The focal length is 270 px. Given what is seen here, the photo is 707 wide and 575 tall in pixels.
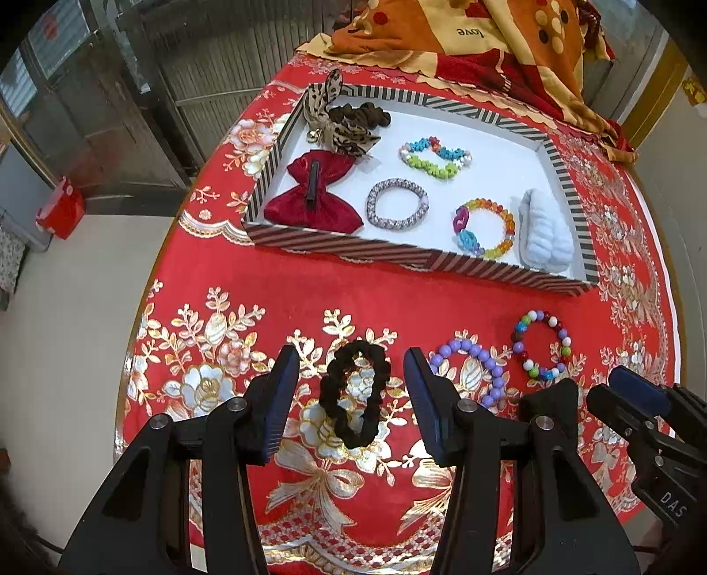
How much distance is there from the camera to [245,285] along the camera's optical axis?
0.21m

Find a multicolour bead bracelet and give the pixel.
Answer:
(541, 345)

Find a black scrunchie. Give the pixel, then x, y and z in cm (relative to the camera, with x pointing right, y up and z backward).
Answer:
[353, 393], at (0.3, -7.5, -18.7)

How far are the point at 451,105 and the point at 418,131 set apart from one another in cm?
6.2

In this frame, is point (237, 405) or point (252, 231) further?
point (252, 231)

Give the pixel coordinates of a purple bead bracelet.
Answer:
(468, 367)

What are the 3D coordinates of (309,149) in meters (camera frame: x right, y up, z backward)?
(-0.045, 0.152, -0.267)

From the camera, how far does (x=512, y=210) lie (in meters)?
0.24

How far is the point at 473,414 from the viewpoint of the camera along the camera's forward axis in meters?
0.07

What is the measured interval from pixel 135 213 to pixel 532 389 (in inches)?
72.58

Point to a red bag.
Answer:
(60, 207)

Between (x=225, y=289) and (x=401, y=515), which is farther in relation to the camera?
(x=225, y=289)

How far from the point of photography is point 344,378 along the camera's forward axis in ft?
0.62

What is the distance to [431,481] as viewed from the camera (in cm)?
16.2

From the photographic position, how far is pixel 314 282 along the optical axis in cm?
21.6

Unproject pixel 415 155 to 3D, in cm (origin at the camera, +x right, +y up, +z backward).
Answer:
(6.7, 13.7, -25.2)

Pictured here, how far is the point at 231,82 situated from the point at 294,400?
38.24 inches

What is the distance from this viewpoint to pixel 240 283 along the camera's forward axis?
215 mm

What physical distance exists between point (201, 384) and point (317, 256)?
14.3 cm

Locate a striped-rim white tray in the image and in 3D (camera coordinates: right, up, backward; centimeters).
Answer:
[397,254], at (3.5, 2.6, -20.0)

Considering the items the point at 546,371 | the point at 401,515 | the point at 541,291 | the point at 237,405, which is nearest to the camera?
the point at 237,405

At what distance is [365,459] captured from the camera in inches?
6.67
